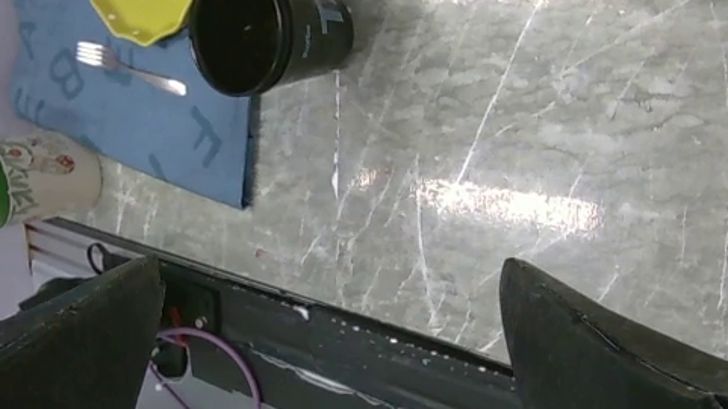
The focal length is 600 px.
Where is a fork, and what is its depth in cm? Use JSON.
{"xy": [133, 67], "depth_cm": 62.8}
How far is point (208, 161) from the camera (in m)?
0.581
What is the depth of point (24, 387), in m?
0.089
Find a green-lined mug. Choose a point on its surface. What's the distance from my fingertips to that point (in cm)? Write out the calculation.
Where the fingertips would meet: at (327, 273), depth ≈ 14.9 cm
Green-lined mug: at (28, 176), depth ≈ 64.3 cm
Ahead = object depth - fingertip depth = 64.3 - 14.9 = 49.4 cm
Right of the fingertips ≈ -34.4 cm
Down from the fingertips ≈ -4.4 cm
Distance = sqrt(ahead^2 + right^2 + down^2) = sqrt(49.4^2 + (-34.4)^2 + (-4.4)^2) = 60.4 cm
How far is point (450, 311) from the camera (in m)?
0.469
